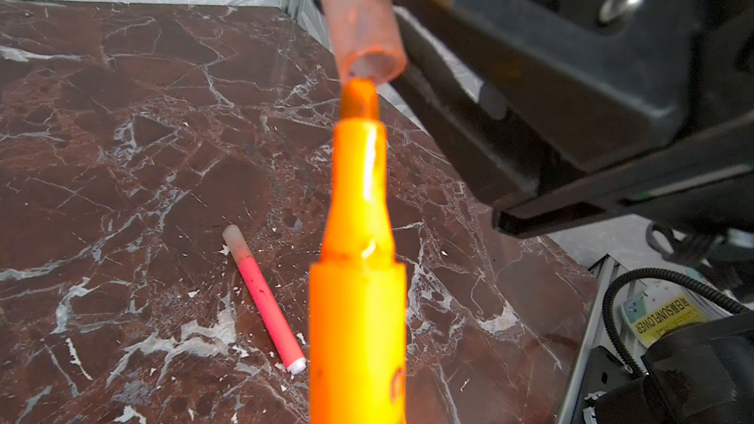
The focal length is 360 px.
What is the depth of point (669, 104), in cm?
6.7
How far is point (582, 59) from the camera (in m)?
0.07
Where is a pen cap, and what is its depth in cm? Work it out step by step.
Location: (365, 29)
Edges: (325, 20), (392, 4)
Span in pixels = √((392 - 325)² + (20 - 4)²) = 69 px
True span ≈ 1.5 cm
Distance = focal length · true span / span in pixels = 360 · 1.5 / 69 = 7.8 cm
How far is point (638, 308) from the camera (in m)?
0.46
